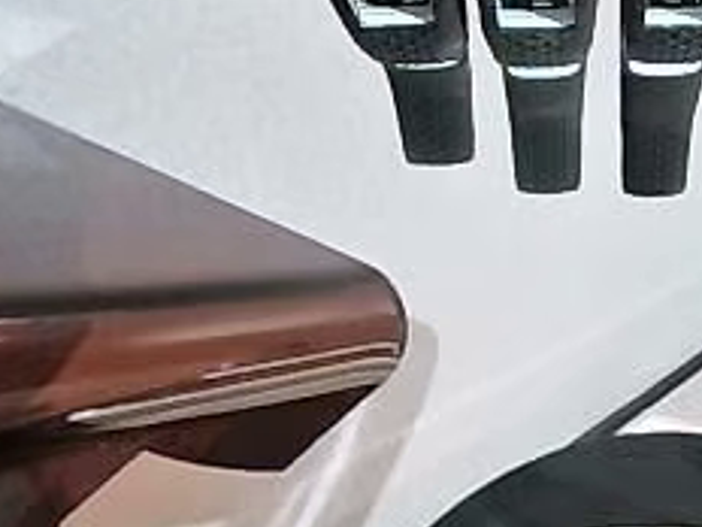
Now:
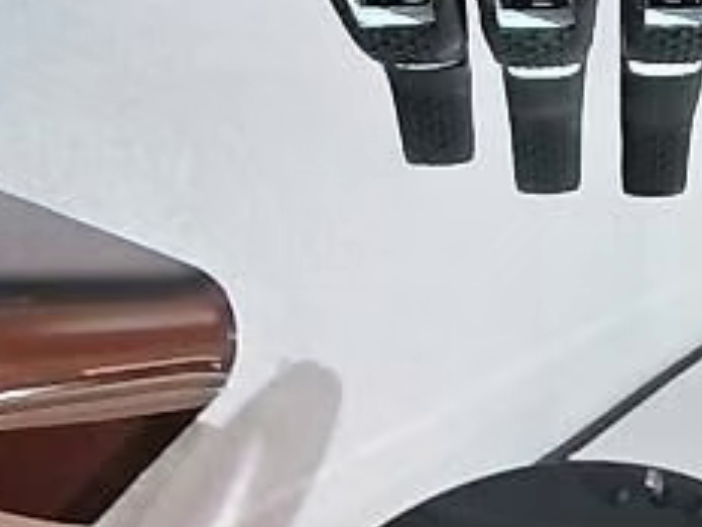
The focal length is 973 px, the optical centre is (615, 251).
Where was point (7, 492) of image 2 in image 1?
[211, 457]
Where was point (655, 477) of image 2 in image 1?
out of view
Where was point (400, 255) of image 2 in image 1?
[496, 219]
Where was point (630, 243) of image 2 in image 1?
out of view
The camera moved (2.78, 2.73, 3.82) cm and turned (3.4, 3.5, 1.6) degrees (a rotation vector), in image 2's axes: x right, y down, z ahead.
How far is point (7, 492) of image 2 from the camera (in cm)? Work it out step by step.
Match in image 1: (211, 457)
Lens distortion: small
Without the rotation = (211, 457) rotated by (-3.4, -3.5, -1.6) degrees = (140, 538)
Shift in x = 140 − 7 = 133 px
Pixels from centre = 140 − 615 = -475 px
Depth = (focal length × move right − pixels from centre × move ahead) ÷ shift = (973 × 2.78 − (-475) × 3.82) ÷ 133 = (2704.94 − (-1814.5)) ÷ 133 = 4519.44 ÷ 133 = 34.0 cm
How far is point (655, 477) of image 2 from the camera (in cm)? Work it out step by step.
Match in image 1: out of view, so can't triangulate
Estimated depth ≈ 56.0 cm
